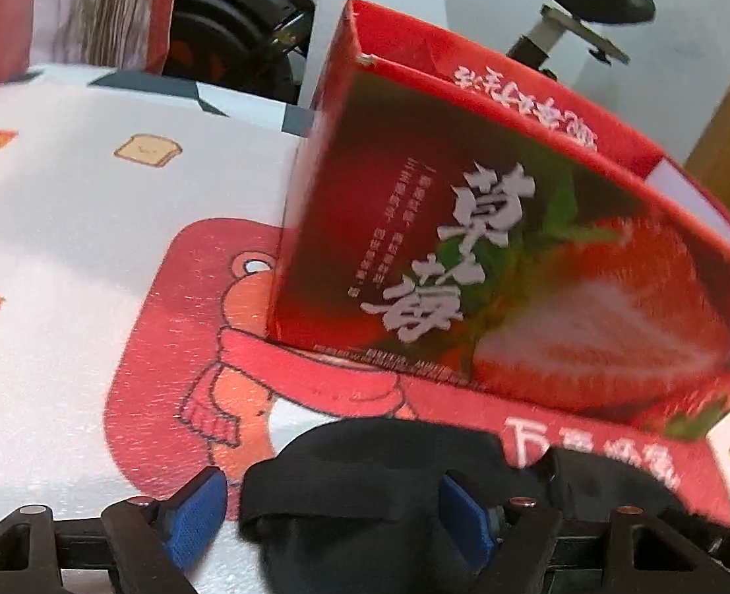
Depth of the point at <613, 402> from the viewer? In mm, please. Its depth is about 246 mm.
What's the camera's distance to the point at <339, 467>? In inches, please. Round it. It's 6 in away.
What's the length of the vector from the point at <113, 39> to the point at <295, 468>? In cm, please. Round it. My estimate is 63 cm.
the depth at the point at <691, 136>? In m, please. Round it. Estimated at 0.69 m.
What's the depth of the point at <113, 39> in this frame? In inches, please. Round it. About 21 in.
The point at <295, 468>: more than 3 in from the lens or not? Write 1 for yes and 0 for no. 1
